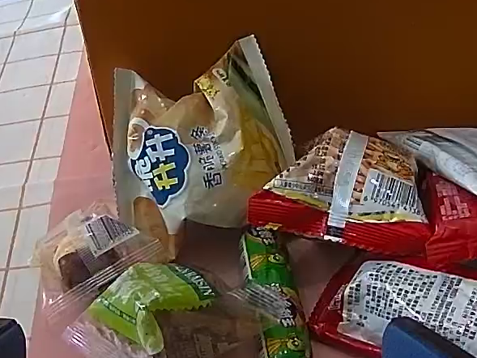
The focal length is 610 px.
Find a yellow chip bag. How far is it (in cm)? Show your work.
Pixel: (193, 157)
Edges: (114, 172), (288, 127)
Size in the image = sqrt((288 - 114)**2 + (172 - 127)**2) = 180 px
Actual size ~ 9.0 cm
Distance from the camera = focal length * actual size / size in the image = 610 * 9.0 / 180 = 30.5 cm
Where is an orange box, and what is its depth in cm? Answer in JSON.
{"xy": [396, 4], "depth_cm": 30.0}
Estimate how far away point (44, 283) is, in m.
0.269
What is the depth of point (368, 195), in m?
0.254
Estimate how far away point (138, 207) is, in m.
0.288
